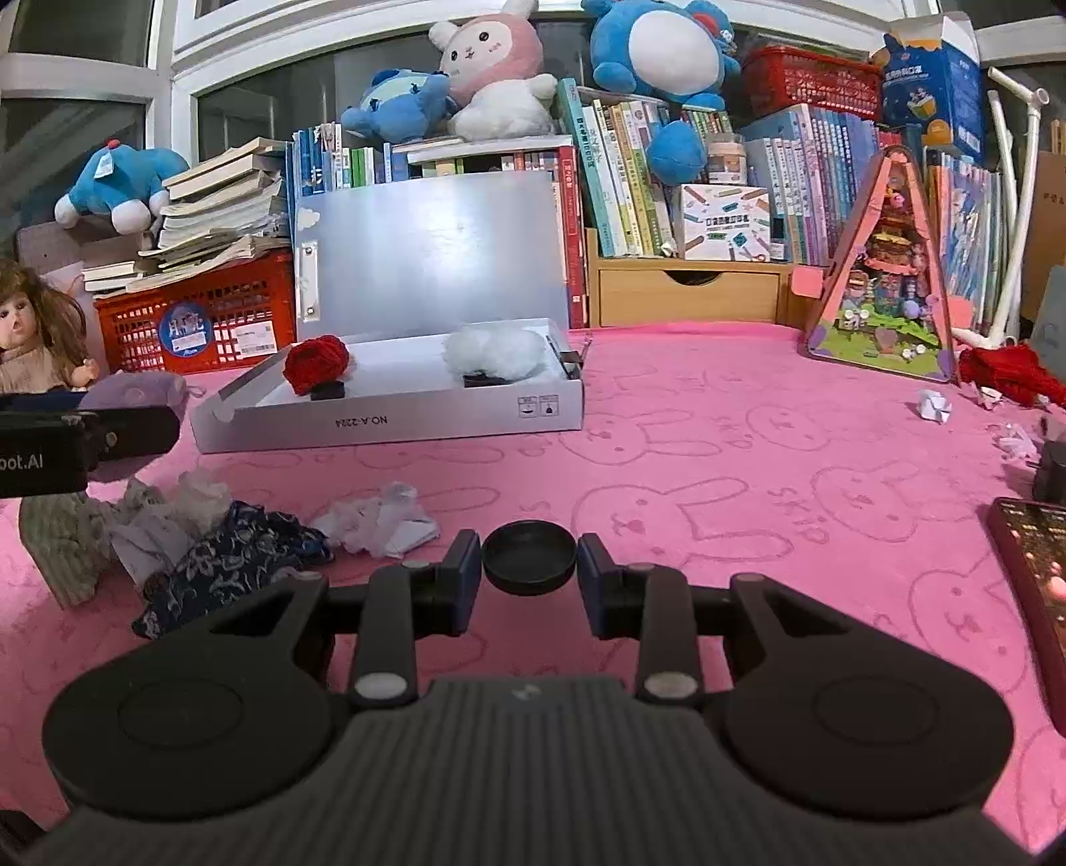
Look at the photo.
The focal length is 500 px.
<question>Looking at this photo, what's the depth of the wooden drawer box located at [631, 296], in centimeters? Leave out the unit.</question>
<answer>57.3</answer>
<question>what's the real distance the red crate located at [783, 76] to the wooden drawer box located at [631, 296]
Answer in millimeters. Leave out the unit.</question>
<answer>405</answer>
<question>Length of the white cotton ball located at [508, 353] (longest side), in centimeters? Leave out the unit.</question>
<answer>9.2</answer>
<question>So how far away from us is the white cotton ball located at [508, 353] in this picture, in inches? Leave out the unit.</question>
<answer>16.5</answer>
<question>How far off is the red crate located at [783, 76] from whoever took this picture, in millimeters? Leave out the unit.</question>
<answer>490</answer>
